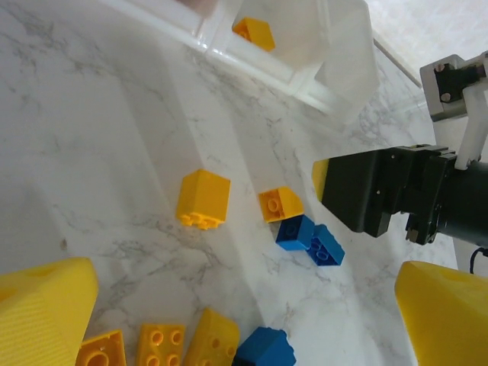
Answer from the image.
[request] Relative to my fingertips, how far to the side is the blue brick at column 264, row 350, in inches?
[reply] Approximately 0.6 in to the right.
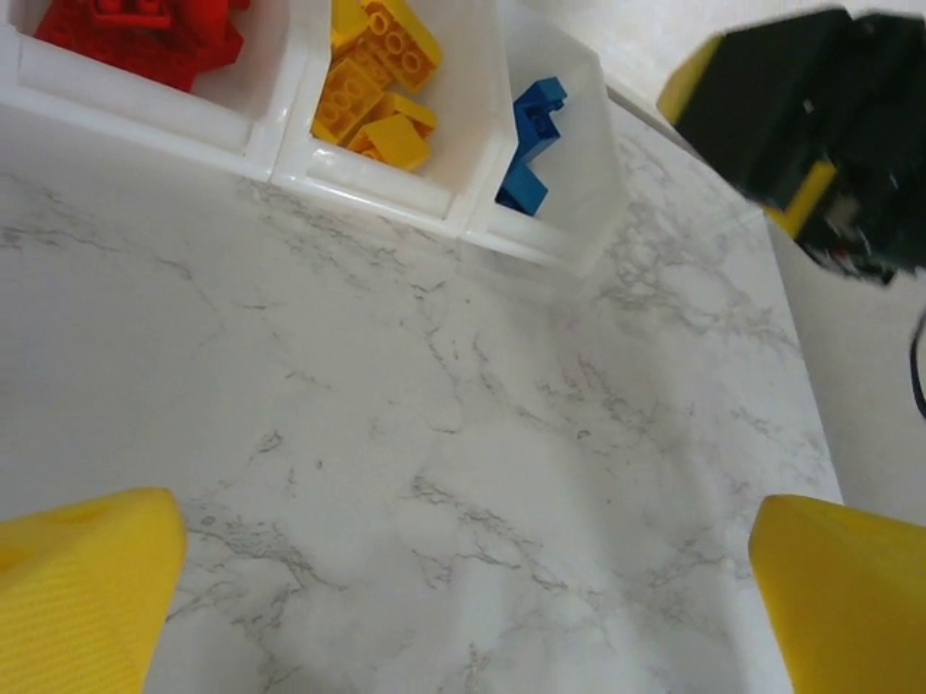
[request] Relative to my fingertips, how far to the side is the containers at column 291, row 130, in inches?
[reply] Approximately 3.5 in to the left.
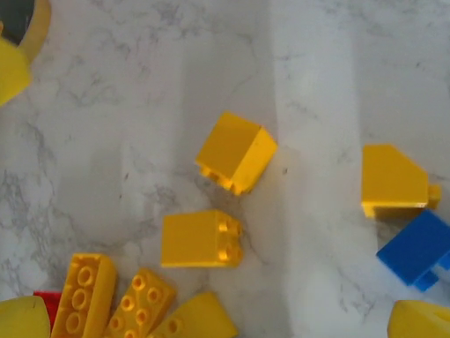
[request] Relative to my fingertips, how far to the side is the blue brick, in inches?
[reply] Approximately 3.5 in to the right.
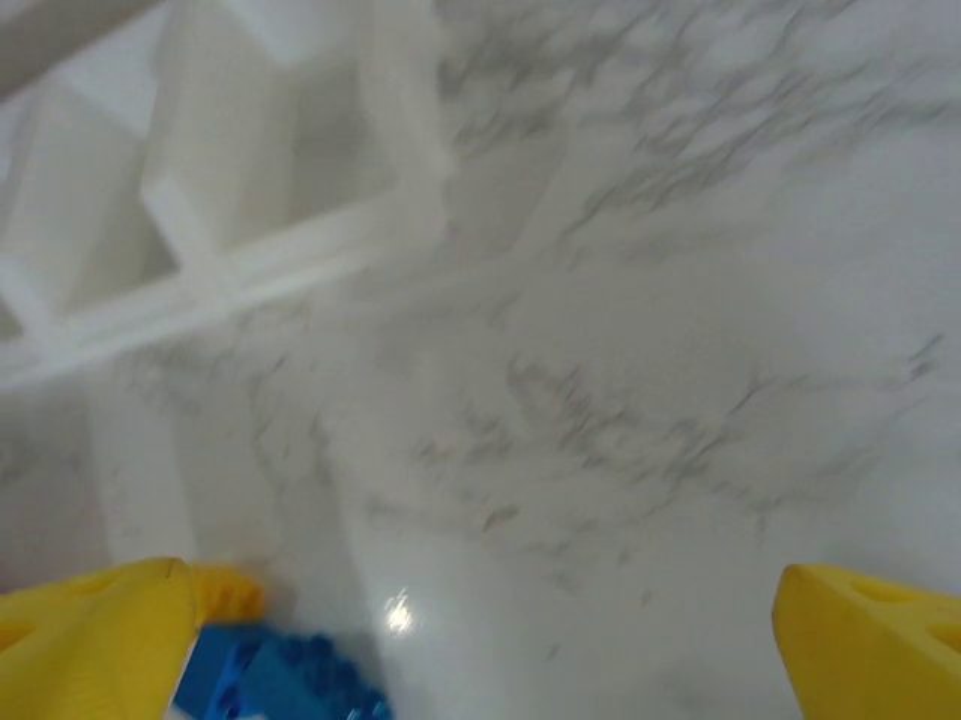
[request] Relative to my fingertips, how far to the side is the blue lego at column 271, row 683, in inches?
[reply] Approximately 3.0 in to the left.
